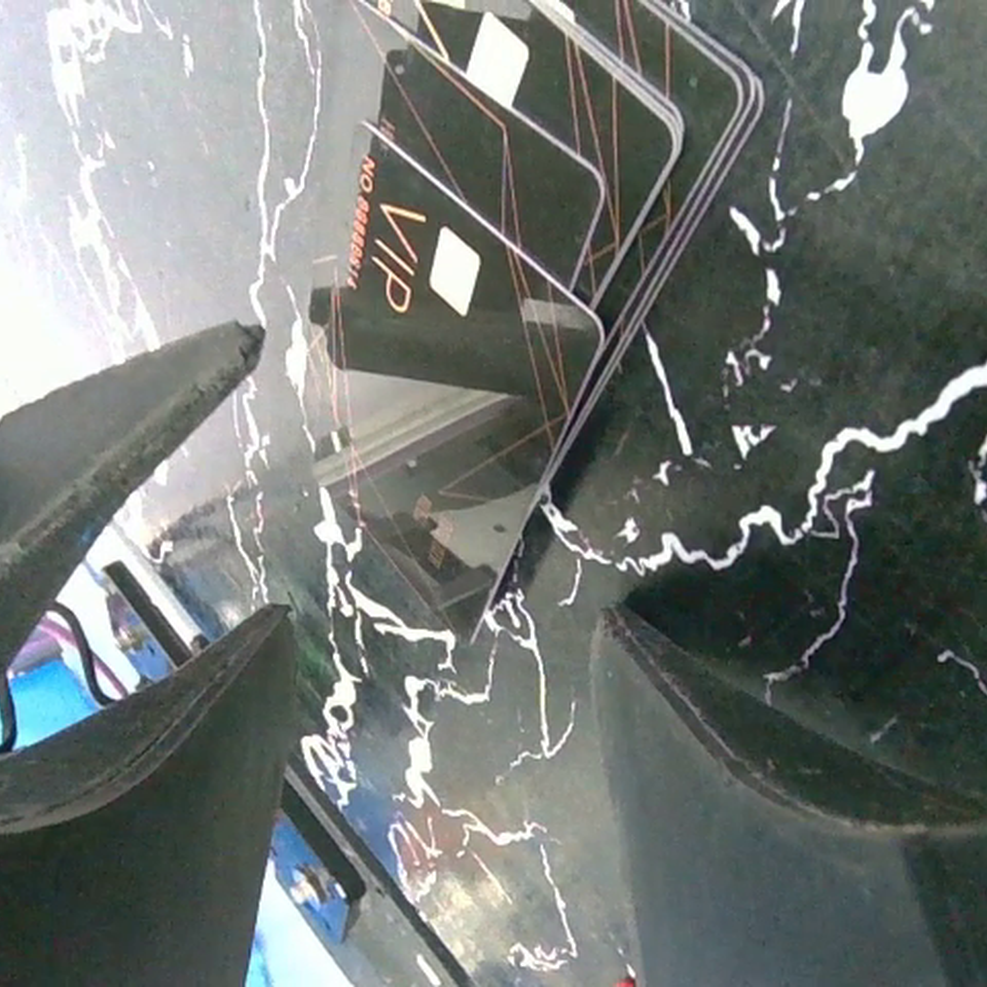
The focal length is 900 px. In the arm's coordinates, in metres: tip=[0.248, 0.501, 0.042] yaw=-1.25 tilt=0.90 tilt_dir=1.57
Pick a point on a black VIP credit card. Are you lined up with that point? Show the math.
Black VIP credit card: at (508, 169)
Going straight down, the gripper lands at: (534, 563)
Error right in the picture ≈ -0.006 m
Error up in the picture ≈ 0.068 m
Picture right, in the arm's axes = (cos(yaw), sin(yaw)) = (cos(-1.25), sin(-1.25)) = (0.315, -0.949)
Picture up, in the arm's axes = (-sin(yaw), cos(yaw)) = (0.949, 0.315)
Move = error right × picture right + error up × picture up = -0.006 × (0.315, -0.949) + 0.068 × (0.949, 0.315) = (0.063, 0.027) m
Goal = tip + move = (0.248, 0.501) + (0.063, 0.027) = (0.311, 0.528) m
Distance to move = √(0.063² + 0.027²) = 0.069 m
Lined up (within 0.02 m)? 0.069 ≥ 0.02, so no
